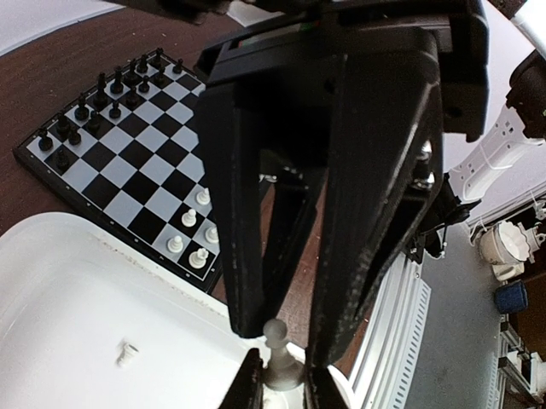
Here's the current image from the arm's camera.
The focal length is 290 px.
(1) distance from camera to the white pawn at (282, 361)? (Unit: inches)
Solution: roughly 3.3 in
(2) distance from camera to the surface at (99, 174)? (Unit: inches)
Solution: roughly 10.5 in
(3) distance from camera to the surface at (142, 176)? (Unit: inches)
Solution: roughly 11.6 in
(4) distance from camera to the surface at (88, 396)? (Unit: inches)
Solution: roughly 7.2 in
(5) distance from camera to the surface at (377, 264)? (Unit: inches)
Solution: roughly 3.3 in
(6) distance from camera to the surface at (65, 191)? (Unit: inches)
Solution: roughly 9.5 in
